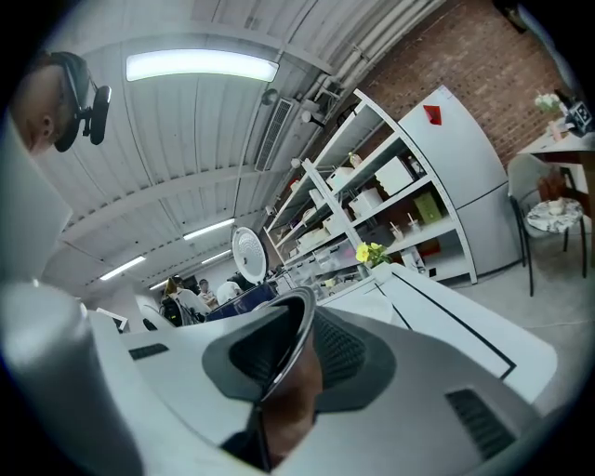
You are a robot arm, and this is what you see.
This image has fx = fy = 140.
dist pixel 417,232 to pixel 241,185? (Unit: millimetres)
3053 millimetres
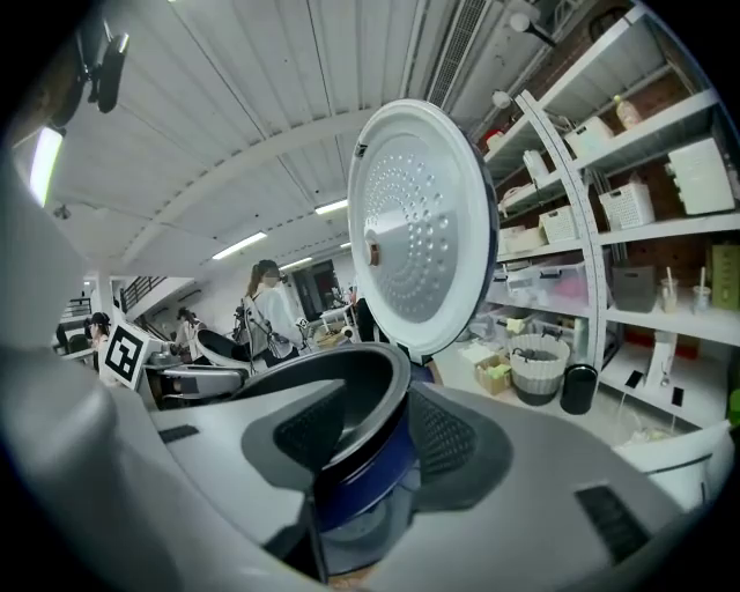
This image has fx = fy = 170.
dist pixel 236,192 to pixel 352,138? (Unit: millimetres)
1706 millimetres
